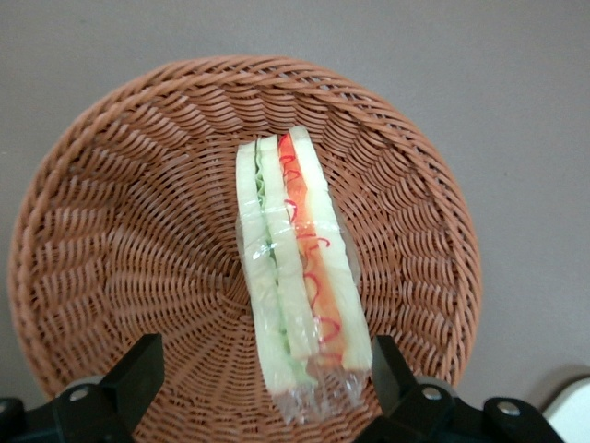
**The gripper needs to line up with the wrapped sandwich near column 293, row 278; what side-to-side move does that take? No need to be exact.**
Right 0.01 m

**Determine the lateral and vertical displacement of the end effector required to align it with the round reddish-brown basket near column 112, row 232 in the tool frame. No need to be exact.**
Left 0.12 m and up 0.03 m

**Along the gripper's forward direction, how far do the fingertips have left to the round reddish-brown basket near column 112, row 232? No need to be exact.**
Approx. 0.10 m

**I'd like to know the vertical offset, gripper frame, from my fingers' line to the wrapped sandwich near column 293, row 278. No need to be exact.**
Up 0.03 m

